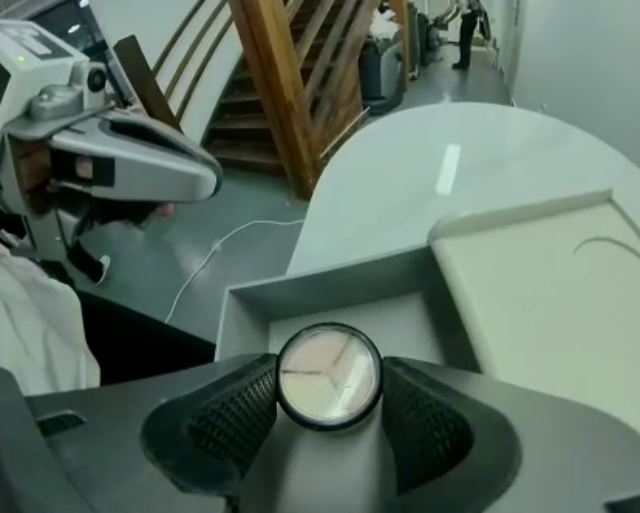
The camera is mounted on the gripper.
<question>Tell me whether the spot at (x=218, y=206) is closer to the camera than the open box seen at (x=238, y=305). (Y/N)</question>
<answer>N</answer>
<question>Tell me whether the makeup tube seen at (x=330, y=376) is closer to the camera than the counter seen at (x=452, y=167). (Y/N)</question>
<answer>Y</answer>
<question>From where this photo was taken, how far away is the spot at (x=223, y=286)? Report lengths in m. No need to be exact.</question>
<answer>1.25 meters</answer>
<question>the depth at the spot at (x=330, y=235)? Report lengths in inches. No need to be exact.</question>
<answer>9 inches</answer>
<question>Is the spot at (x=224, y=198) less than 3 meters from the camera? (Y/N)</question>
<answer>Y</answer>
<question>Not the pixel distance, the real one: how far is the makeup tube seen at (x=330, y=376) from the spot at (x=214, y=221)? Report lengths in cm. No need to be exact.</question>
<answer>166 centimeters</answer>
